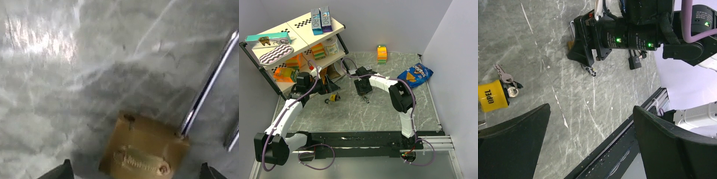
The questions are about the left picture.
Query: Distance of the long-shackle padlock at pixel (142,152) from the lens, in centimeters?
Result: About 13 centimeters.
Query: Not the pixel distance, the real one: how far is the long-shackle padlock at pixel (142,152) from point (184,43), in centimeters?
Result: About 4 centimeters.
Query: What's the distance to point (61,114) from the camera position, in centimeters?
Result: About 14 centimeters.
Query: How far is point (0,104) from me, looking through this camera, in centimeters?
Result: About 15 centimeters.
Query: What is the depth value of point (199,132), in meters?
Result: About 0.14 meters.
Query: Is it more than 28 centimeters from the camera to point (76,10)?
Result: No.
